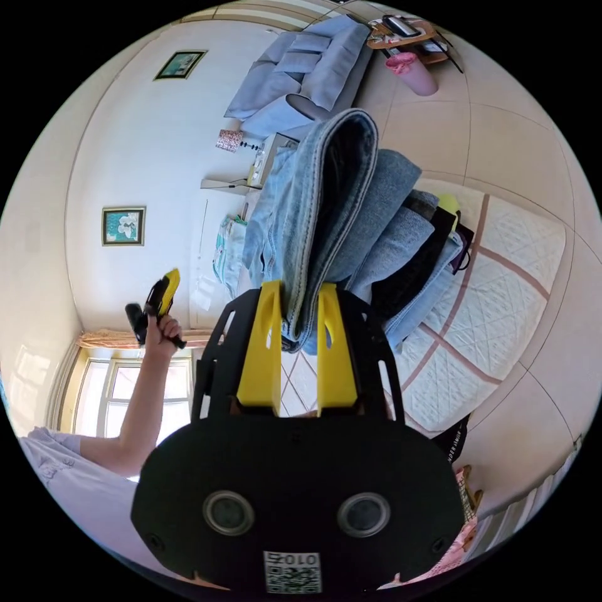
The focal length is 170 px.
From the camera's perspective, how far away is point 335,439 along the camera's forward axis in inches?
1.76

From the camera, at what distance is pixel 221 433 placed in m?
0.045

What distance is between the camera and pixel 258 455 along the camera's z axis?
0.040 metres

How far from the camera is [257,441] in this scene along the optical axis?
4.4cm

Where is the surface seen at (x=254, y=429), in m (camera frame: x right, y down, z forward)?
(-0.015, 0.038, 0.047)

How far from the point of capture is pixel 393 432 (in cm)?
4.5

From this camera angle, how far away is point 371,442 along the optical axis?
4.3cm

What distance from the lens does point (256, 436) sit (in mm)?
45

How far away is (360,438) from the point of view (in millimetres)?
45

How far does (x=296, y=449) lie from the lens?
42 mm

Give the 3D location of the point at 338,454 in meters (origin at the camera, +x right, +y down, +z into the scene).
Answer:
(0.011, 0.044, 0.041)
